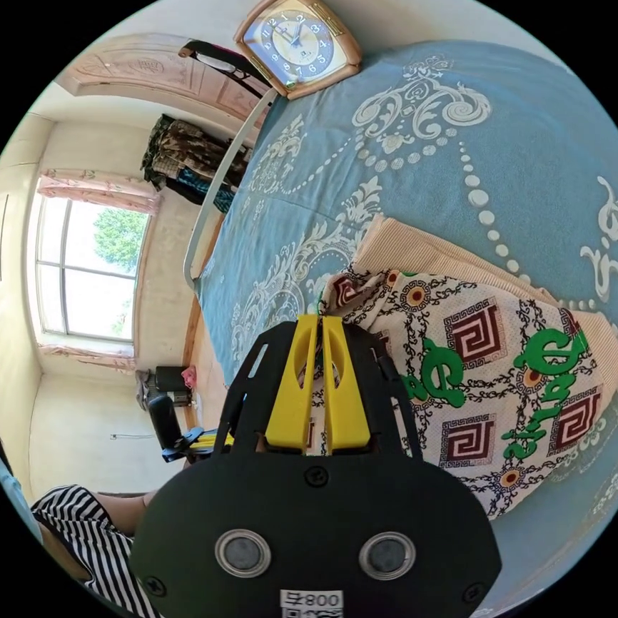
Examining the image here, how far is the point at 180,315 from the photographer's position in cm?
317.3

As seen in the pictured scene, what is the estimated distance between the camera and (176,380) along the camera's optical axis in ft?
10.641

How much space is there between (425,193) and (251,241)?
42.3cm

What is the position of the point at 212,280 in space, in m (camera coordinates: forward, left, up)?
(0.701, 0.361, 0.108)

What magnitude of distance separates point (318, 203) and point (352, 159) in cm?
9.4

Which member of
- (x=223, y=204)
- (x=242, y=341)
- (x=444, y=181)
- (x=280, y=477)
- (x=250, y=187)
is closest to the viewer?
(x=280, y=477)

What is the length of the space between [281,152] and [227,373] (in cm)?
63.8

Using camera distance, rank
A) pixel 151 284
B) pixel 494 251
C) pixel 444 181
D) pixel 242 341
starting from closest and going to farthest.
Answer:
pixel 494 251
pixel 444 181
pixel 242 341
pixel 151 284

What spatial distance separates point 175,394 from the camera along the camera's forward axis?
3124mm

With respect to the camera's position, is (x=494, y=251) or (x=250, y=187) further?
(x=250, y=187)

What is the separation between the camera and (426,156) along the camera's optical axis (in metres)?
0.180

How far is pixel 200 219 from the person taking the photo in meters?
0.707

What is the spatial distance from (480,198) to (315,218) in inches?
9.52

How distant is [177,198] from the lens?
220.5 cm

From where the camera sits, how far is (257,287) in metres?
0.426

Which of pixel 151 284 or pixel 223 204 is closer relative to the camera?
pixel 223 204

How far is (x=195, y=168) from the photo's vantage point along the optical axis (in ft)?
4.903

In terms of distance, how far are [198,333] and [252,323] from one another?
11.344 feet

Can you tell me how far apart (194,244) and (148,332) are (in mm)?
3358

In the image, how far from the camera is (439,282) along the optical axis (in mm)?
151

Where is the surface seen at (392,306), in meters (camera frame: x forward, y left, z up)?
(0.177, -0.077, 0.003)

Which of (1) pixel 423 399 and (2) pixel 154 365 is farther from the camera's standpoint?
(2) pixel 154 365

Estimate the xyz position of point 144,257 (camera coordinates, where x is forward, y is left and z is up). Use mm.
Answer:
(2402, 2483, 814)
